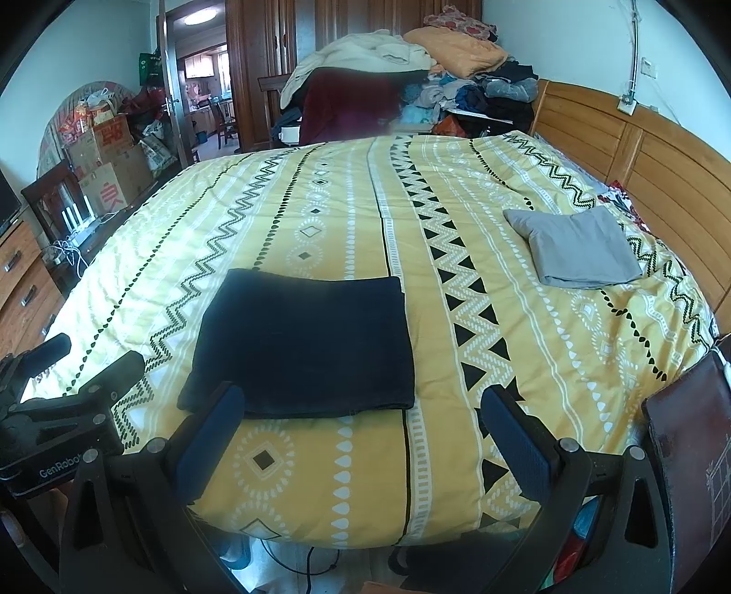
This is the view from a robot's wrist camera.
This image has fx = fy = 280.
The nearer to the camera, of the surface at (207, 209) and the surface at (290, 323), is the surface at (290, 323).
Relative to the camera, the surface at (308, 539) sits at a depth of 22.7 centimetres.
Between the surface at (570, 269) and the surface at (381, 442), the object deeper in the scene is the surface at (570, 269).
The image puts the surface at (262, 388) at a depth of 31.2 centimetres.
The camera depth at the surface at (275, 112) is 161.9 centimetres.
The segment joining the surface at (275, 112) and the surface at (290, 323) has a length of 196.1 centimetres.
